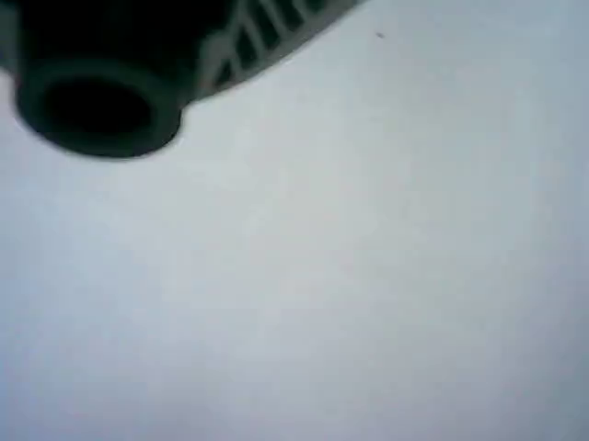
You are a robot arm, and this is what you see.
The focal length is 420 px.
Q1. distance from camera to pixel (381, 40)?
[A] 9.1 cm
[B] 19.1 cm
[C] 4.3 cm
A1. [B]

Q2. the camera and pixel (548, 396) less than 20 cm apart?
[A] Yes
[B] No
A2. [B]

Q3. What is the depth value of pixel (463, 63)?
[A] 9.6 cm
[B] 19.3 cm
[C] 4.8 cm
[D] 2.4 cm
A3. [B]

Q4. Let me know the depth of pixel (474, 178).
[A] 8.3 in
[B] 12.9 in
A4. [A]

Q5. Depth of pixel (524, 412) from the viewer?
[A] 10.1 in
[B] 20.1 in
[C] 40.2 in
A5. [A]

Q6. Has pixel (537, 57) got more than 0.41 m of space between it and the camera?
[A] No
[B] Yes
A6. [A]

